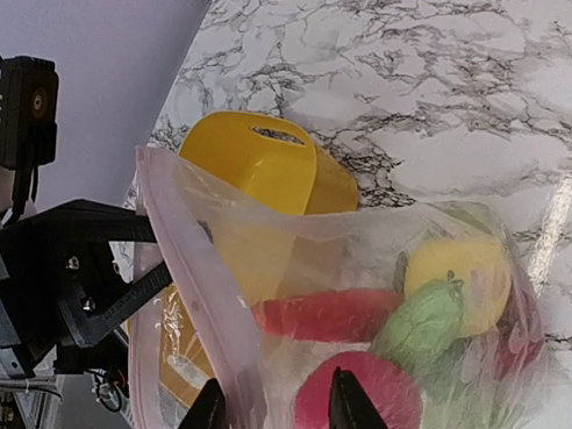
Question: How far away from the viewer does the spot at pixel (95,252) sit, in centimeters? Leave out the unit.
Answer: 17.9

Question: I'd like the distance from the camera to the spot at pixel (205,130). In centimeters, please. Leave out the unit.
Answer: 46.6

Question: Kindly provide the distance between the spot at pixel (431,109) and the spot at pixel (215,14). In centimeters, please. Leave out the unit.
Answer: 50.2

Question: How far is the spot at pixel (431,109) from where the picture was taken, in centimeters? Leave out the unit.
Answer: 41.2

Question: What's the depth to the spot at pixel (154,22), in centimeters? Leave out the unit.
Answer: 74.0

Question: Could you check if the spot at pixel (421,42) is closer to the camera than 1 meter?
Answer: Yes.

